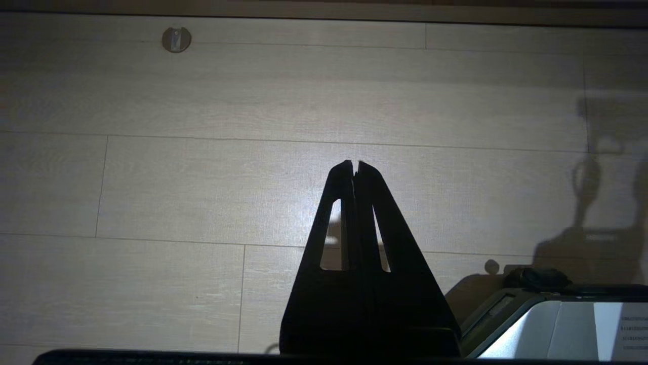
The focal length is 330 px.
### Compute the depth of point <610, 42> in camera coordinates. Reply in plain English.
Maybe 63.3 cm.

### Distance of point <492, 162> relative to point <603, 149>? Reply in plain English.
Best guess: 21.1 cm.

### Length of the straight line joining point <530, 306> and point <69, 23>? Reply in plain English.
The distance is about 92.9 cm.

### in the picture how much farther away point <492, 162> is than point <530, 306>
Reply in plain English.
About 26.2 cm further away.

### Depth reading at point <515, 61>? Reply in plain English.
I'd say 63.4 cm.

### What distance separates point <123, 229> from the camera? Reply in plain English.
It's 61.6 cm away.

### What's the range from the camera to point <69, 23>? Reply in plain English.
It's about 66.3 cm away.

